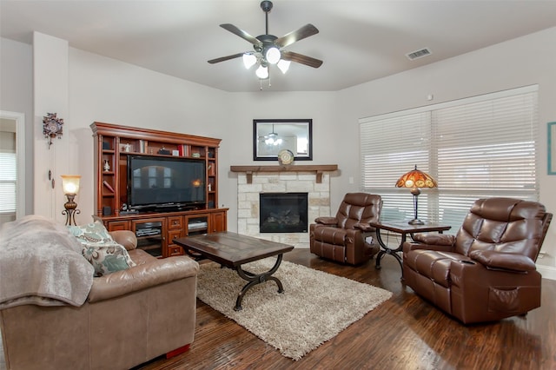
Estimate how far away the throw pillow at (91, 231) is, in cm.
220.1
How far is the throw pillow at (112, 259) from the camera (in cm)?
179.6
